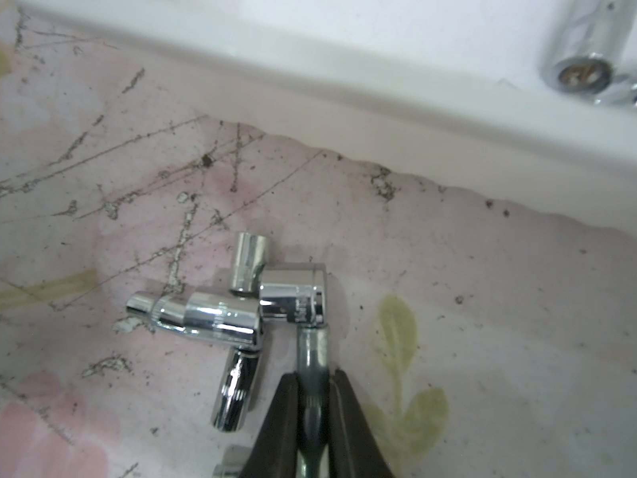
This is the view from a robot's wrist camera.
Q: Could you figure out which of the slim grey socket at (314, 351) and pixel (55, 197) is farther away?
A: pixel (55, 197)
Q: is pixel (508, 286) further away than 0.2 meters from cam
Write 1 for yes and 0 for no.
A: 0
